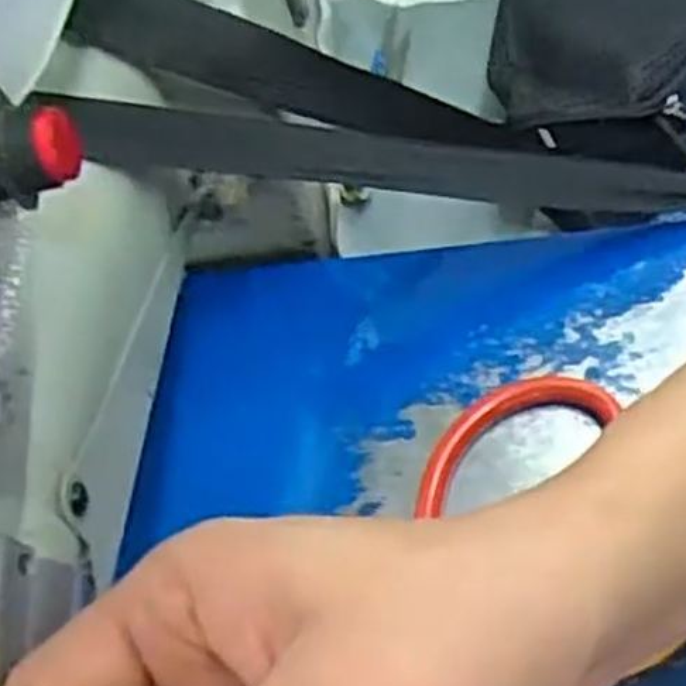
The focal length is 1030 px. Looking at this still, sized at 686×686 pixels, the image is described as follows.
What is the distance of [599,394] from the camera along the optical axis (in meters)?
0.368

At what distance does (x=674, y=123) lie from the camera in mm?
427

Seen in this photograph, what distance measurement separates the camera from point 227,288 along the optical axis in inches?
16.79

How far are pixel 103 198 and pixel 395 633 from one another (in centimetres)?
17.3

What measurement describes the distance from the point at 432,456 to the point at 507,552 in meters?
0.154

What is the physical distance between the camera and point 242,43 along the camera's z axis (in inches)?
13.71

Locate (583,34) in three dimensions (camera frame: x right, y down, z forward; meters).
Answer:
(0.108, -0.138, 0.447)

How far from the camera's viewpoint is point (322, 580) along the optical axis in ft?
0.732

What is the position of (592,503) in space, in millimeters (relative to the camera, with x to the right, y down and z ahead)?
(57, 37, 235)

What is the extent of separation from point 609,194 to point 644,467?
0.545 feet

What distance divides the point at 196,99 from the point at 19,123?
0.473ft

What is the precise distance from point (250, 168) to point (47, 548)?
0.132m

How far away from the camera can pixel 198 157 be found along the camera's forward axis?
1.083 ft

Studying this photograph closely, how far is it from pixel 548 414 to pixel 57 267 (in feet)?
0.592

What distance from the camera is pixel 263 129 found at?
0.342 metres

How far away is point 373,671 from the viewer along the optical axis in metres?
0.210

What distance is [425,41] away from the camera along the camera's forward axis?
0.529 meters

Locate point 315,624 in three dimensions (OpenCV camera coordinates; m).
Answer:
(-0.005, 0.058, 0.220)
